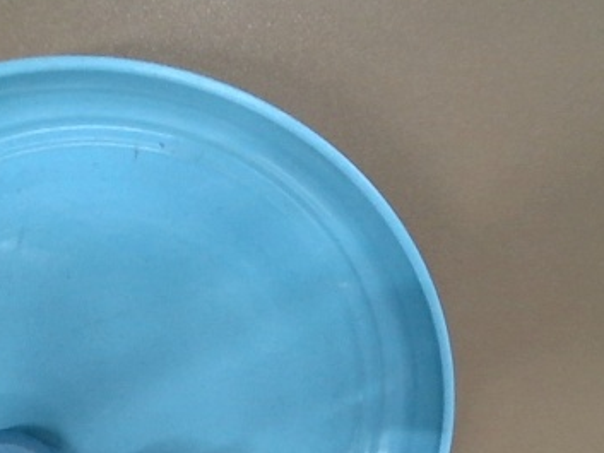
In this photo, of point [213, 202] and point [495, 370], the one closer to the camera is point [213, 202].
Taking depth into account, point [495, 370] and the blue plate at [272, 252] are 8.6 cm apart.
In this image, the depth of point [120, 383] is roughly 19.0 cm.
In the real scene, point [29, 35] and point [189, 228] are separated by 6.7 cm, point to point.
